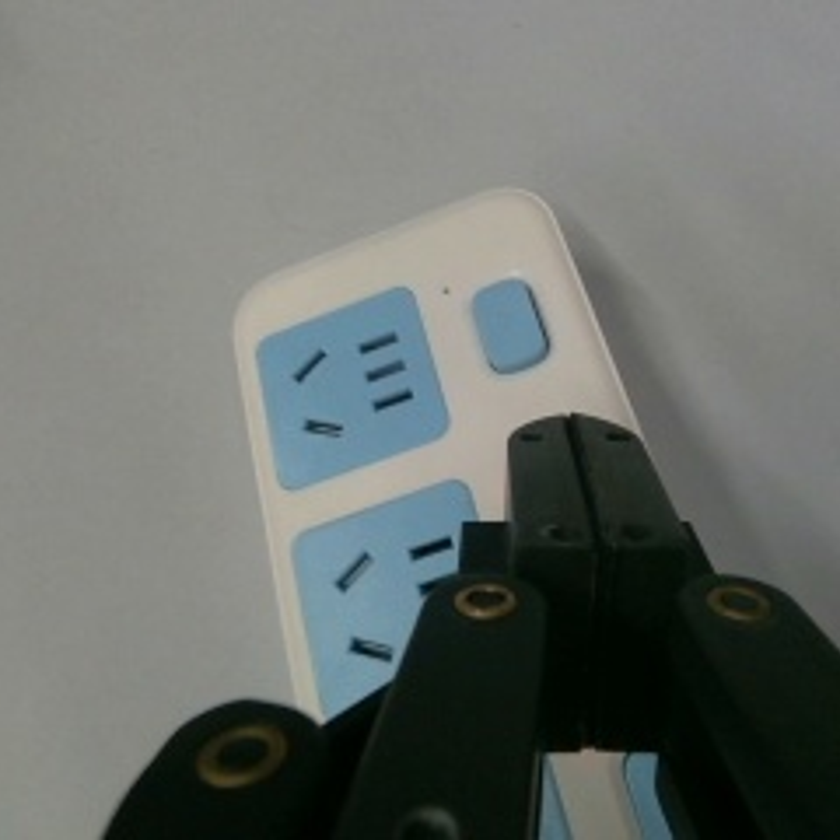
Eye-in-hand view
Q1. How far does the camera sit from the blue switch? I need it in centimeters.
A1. 14.1cm

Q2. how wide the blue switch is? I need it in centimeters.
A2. 1.1cm

